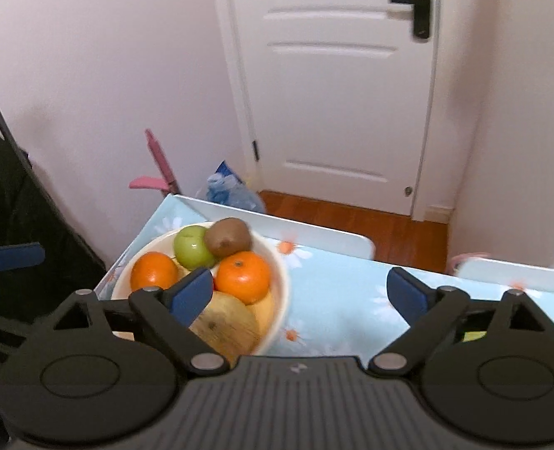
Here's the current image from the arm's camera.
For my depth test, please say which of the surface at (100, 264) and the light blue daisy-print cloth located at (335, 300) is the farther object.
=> the surface at (100, 264)
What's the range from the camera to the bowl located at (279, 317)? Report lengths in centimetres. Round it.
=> It's roughly 28 centimetres from the lens.
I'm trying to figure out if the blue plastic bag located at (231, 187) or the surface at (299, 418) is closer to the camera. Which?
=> The surface at (299, 418) is closer to the camera.
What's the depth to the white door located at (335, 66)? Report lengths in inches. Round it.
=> Somewhere near 40 inches.
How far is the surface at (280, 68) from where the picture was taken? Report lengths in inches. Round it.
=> I'd say 44 inches.
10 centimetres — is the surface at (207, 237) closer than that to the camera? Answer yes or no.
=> No.
